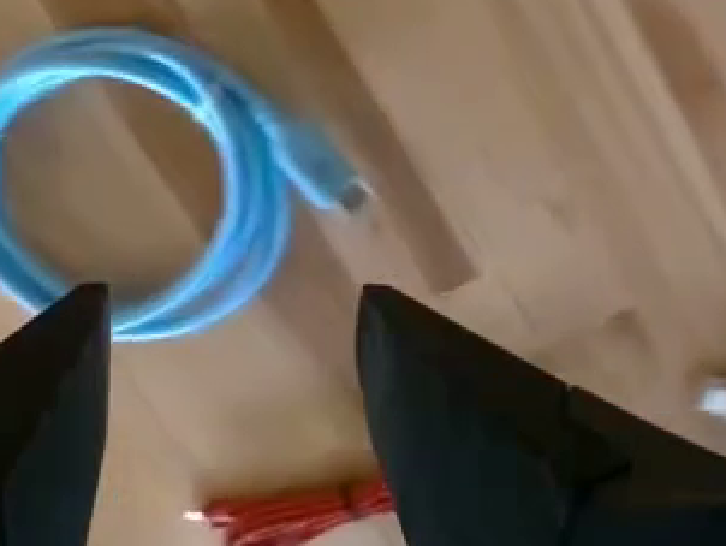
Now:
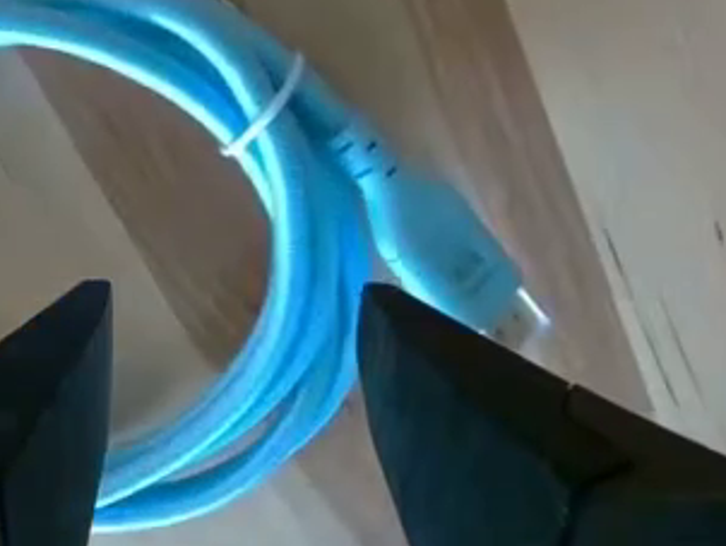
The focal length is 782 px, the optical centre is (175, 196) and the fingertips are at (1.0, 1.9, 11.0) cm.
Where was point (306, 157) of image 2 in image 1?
[237, 121]
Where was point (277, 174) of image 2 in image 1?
[222, 130]
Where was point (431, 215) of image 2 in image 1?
[306, 144]
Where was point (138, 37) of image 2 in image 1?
[147, 67]
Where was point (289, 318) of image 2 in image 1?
[234, 205]
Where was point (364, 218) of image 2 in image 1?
[268, 147]
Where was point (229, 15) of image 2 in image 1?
[192, 52]
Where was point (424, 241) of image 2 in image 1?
[301, 155]
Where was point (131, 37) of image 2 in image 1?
[144, 67]
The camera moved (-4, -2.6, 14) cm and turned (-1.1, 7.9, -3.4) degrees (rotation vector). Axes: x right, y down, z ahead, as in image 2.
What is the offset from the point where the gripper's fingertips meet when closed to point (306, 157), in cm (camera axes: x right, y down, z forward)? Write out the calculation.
In image 1: (237, 121)
Lens distortion: small
With the camera's turn undone = (237, 121) rotated by (1.1, -7.9, 3.4) degrees = (134, 107)
Disparity in x = 134 − 306 = -172 px
Pixels from centre = 134 − 175 = -41 px
Depth = (focal length × move right − pixels from centre × move ahead) ÷ disparity = (782 × (-4) − (-41) × 14) ÷ (-172) = (-3128 − (-574)) ÷ (-172) = -2554 ÷ (-172) = 14.8 cm
Right of the camera = (x − centre x) × depth ÷ focal length = (306 − 175) × 14.8 ÷ 782 = 2.5 cm
Down from the camera = (y − centre y) × depth ÷ focal length = (157 − 196) × 14.8 ÷ 782 = -0.7 cm
From the fingertips = (right, down, depth) − fingertips = (2.5, -0.7, 14.8) − (1.0, 1.9, 11.0) = (1.5, -2.6, 3.8) cm
Between the fingers? no
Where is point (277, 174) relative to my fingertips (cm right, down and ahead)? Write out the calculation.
In image 1: (222, 130)
Lens distortion: small
With the camera's turn undone = (222, 130) rotated by (1.1, -7.9, 3.4) degrees = (118, 114)
Disparity in x = 118 − 277 = -159 px
Pixels from centre = 118 − 175 = -57 px
Depth = (focal length × move right − pixels from centre × move ahead) ÷ disparity = (782 × (-4) − (-57) × 14) ÷ (-159) = (-3128 − (-798)) ÷ (-159) = -2330 ÷ (-159) = 14.7 cm
Right of the camera = (x − centre x) × depth ÷ focal length = (277 − 175) × 14.7 ÷ 782 = 1.9 cm
Down from the camera = (y − centre y) × depth ÷ focal length = (174 − 196) × 14.7 ÷ 782 = -0.4 cm
From the fingertips = (right, down, depth) − fingertips = (1.9, -0.4, 14.7) − (1.0, 1.9, 11.0) = (0.9, -2.3, 3.7) cm
Between the fingers? no
